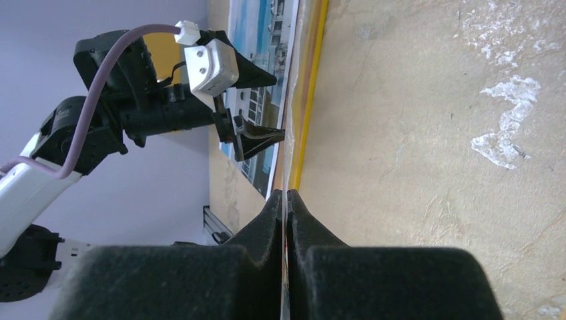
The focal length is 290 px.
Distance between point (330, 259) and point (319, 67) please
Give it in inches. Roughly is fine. My estimate is 14in.
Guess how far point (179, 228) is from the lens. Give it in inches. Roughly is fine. It's about 35in away.
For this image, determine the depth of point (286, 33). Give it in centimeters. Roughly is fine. I'd say 43cm.
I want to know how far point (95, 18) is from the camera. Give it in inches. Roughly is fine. Roughly 28in.
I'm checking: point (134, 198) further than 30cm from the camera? yes
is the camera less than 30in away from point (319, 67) yes
